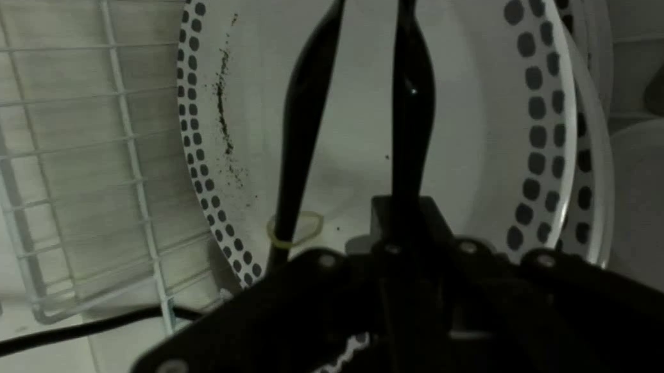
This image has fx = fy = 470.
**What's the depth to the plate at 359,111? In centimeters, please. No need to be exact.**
The depth is 26 cm.

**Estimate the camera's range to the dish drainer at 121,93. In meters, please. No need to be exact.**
The depth is 0.37 m.

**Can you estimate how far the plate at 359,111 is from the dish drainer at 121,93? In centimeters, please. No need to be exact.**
About 21 cm.

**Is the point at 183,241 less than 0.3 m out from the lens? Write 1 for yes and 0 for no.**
0

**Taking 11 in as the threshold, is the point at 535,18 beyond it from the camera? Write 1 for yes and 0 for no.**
0

